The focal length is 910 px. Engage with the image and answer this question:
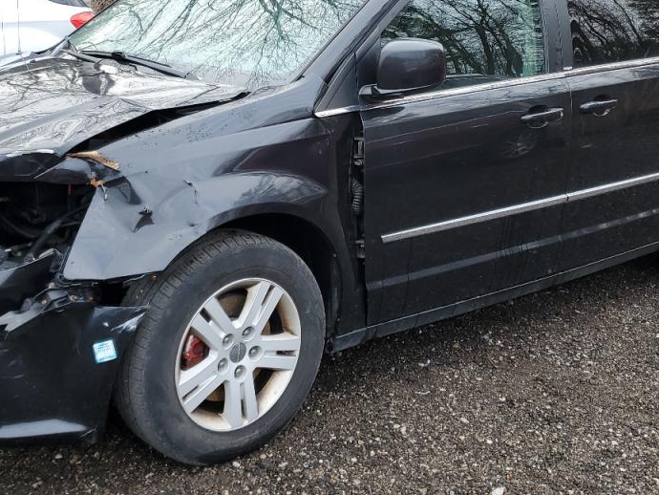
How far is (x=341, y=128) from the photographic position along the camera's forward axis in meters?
3.23

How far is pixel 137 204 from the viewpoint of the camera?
274 centimetres

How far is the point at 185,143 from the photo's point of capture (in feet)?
9.47

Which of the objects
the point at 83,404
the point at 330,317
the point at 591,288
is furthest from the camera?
the point at 591,288

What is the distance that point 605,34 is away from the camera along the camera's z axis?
4.12 metres

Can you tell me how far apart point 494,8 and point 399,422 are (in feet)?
5.66

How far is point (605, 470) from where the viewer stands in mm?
3224

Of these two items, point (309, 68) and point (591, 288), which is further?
point (591, 288)

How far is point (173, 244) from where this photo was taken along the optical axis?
9.09 ft

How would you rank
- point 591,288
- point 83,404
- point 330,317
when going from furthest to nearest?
1. point 591,288
2. point 330,317
3. point 83,404

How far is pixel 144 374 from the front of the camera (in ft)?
9.27

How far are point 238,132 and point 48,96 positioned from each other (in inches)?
29.3

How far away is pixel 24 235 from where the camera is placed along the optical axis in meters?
2.80

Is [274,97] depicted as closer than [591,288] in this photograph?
Yes

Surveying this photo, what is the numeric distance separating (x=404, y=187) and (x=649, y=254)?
7.77ft

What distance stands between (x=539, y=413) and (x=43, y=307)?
6.46 ft

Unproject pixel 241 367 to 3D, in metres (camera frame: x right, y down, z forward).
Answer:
(-0.30, 0.40, 3.08)

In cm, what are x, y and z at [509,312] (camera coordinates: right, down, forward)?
(90, 32, 461)

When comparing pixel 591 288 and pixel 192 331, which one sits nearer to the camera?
pixel 192 331

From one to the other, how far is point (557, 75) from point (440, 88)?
2.19 ft

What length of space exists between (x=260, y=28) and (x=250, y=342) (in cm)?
125

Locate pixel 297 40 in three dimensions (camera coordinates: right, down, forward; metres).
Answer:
(-0.12, -0.77, 3.37)

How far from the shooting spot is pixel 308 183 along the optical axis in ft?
10.3
